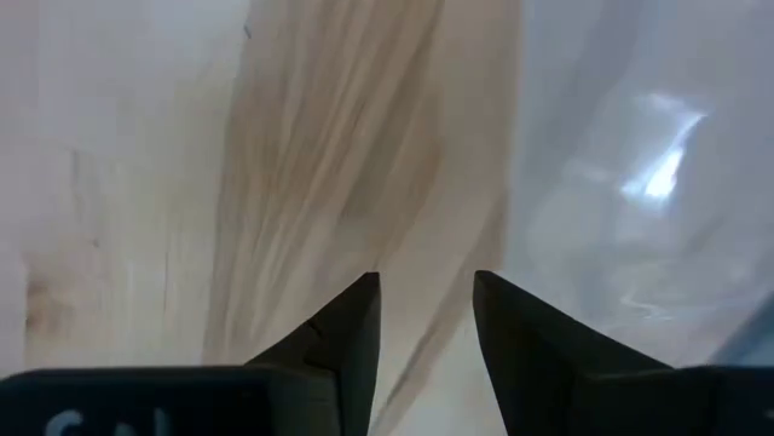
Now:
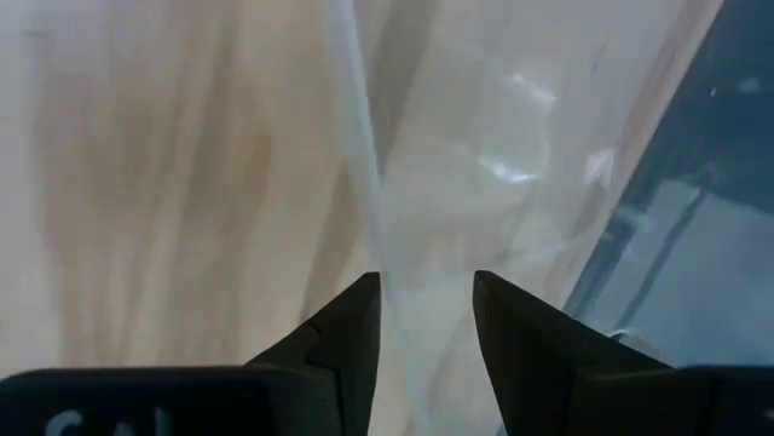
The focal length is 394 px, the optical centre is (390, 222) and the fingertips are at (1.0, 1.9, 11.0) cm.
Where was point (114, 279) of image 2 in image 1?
[263, 277]
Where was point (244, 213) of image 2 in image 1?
[398, 224]
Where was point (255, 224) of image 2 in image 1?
[406, 237]
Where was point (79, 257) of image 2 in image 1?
[238, 253]
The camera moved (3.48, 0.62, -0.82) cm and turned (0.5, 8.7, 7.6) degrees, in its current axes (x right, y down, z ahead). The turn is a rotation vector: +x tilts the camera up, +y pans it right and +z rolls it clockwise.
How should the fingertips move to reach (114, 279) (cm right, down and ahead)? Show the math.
In image 1: (263, 277)
Lens distortion: small
Corrected for the turn = (263, 277) rotated by (-0.5, -8.7, -7.6) degrees = (202, 306)
Parallax in x = 202 - 114 = 88 px
Pixels from centre = 202 - 390 = -188 px
Depth = (focal length · move right - pixels from centre · move ahead) / parallax = (394 · 3.48 - (-188) · (-0.82)) / 88 = (1371.12 - 154.16) / 88 = 1216.96 / 88 = 13.8 cm
Right of the camera ≈ -9.8 cm
Down from the camera ≈ 2.1 cm
Offset = (right, down, depth) - fingertips = (-9.8, 2.1, 13.8) - (1.0, 1.9, 11.0) = (-10.8, 0.2, 2.8) cm
Would the fingertips close on that exact spot? no
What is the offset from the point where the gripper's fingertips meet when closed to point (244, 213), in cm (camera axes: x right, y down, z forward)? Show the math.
In image 1: (398, 224)
Lens distortion: small
Corrected for the turn = (398, 224) rotated by (-0.5, -8.7, -7.6) degrees = (338, 230)
Parallax in x = 338 - 244 = 94 px
Pixels from centre = 338 - 390 = -52 px
Depth = (focal length · move right - pixels from centre · move ahead) / parallax = (394 · 3.48 - (-52) · (-0.82)) / 94 = (1371.12 - 42.64) / 94 = 1328.48 / 94 = 14.1 cm
Right of the camera = (x - centre x) · depth / focal length = (244 - 390) · 14.1 / 394 = -5.2 cm
Down from the camera = (y - centre y) · depth / focal length = (213 - 222) · 14.1 / 394 = -0.3 cm
Offset = (right, down, depth) - fingertips = (-5.2, -0.3, 14.1) - (1.0, 1.9, 11.0) = (-6.2, -2.2, 3.1) cm
Would the fingertips close on that exact spot? no
